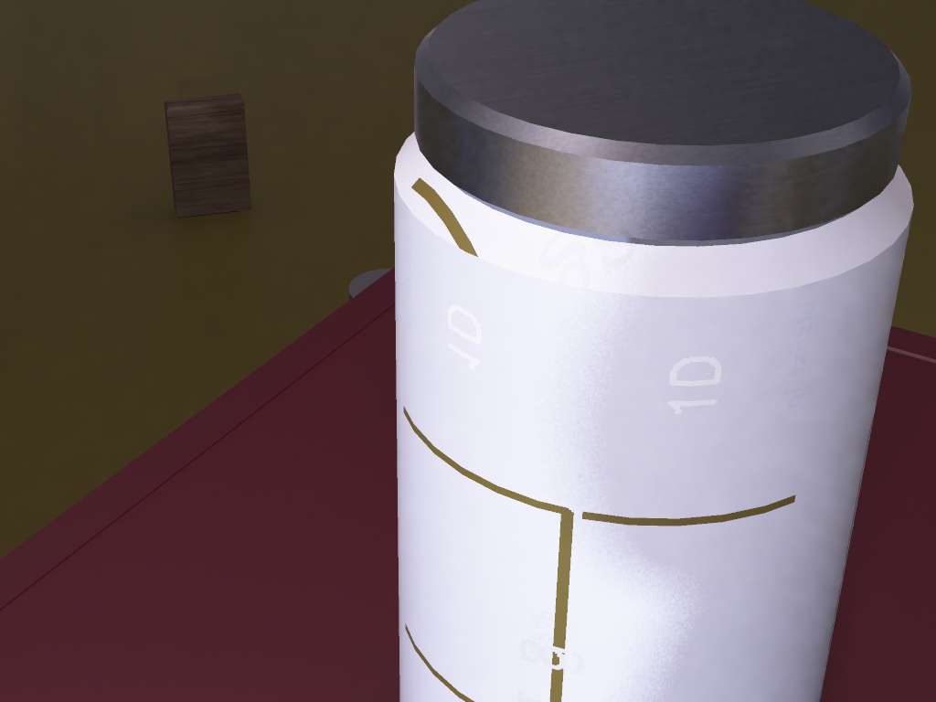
- distant one of the surface at (284, 568), the jar at (639, 345): The surface at (284, 568)
- the surface at (156, 330) farther than the surface at (418, 349) by: 240.6 cm
- the surface at (146, 204) range from camera: 306.5 cm
